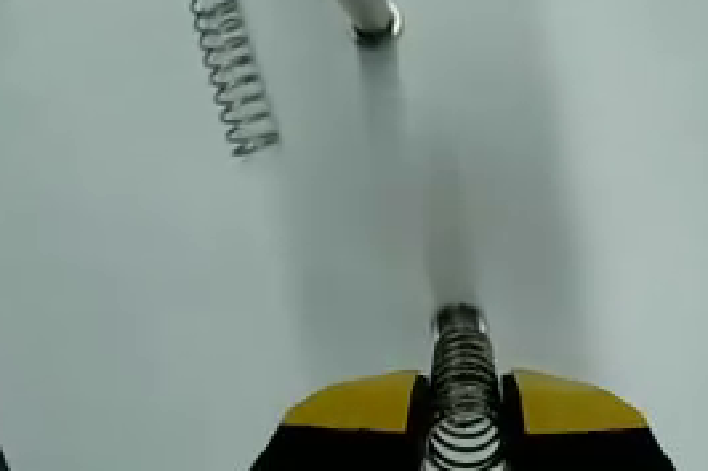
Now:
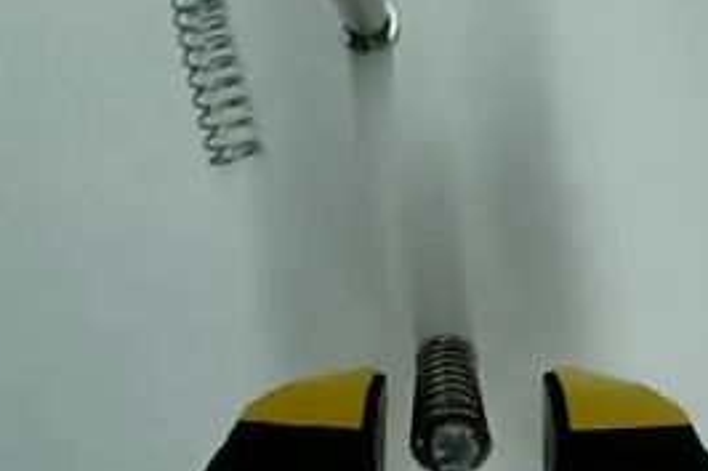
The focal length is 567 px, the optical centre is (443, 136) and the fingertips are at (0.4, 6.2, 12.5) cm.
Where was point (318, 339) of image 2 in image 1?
[340, 324]
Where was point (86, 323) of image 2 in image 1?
[118, 316]
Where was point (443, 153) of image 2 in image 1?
[449, 142]
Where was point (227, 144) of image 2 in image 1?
[248, 136]
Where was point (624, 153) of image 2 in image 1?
[617, 144]
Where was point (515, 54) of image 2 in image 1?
[515, 47]
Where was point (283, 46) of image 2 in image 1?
[296, 43]
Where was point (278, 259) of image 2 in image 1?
[299, 246]
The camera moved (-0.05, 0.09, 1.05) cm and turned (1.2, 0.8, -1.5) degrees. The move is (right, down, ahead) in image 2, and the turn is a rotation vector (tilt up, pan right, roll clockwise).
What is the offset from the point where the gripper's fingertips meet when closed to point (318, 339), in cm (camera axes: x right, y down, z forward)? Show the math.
Same point in image 1: (340, 324)
Lens distortion: too large to triangulate
Depth ~ 14.7 cm
Right of the camera ~ -3.5 cm
Down from the camera ~ 5.6 cm
Offset = (right, down, depth) - fingertips = (-3.5, 5.6, 14.7) - (0.4, 6.2, 12.5) = (-3.9, -0.6, 2.2) cm
Is that point where the fingertips would close? no
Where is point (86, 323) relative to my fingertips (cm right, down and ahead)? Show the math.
Same point in image 1: (118, 316)
Lens distortion: too large to triangulate
Depth ~ 14.6 cm
Right of the camera ~ -11.3 cm
Down from the camera ~ 5.9 cm
Offset = (right, down, depth) - fingertips = (-11.3, 5.9, 14.6) - (0.4, 6.2, 12.5) = (-11.7, -0.3, 2.1) cm
Is that point where the fingertips would close? no
